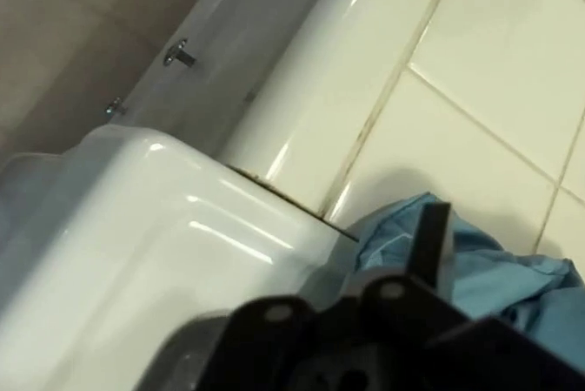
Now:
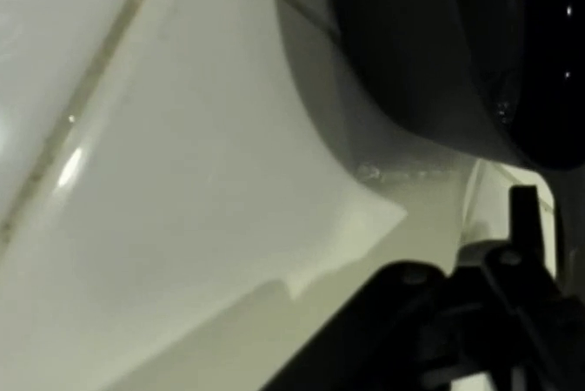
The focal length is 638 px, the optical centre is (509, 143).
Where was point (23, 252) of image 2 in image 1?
out of view
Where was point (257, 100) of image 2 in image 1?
out of view
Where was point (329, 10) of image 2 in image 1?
out of view
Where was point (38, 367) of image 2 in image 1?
out of view
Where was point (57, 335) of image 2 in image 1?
out of view
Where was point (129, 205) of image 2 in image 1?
out of view
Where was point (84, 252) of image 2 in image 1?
out of view
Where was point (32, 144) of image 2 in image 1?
out of view
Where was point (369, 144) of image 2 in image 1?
out of view
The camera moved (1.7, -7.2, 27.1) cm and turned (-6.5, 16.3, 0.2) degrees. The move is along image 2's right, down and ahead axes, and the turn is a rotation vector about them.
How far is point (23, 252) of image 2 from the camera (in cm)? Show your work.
Same point in image 1: out of view, so can't triangulate
Depth by eye: about 10.5 cm
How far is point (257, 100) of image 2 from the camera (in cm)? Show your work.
Same point in image 1: out of view, so can't triangulate
Depth by eye: about 14.2 cm
